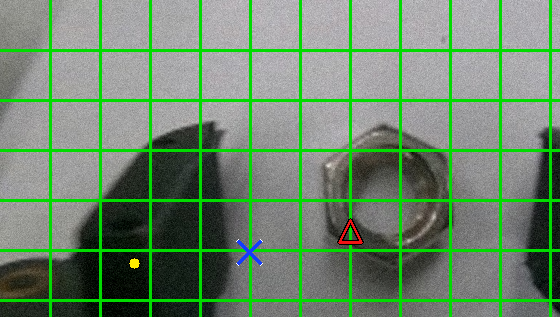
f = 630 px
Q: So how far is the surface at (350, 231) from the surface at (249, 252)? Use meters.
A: 0.021
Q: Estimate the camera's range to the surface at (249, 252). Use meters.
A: 0.110
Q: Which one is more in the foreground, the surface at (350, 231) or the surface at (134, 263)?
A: surface at (134, 263)
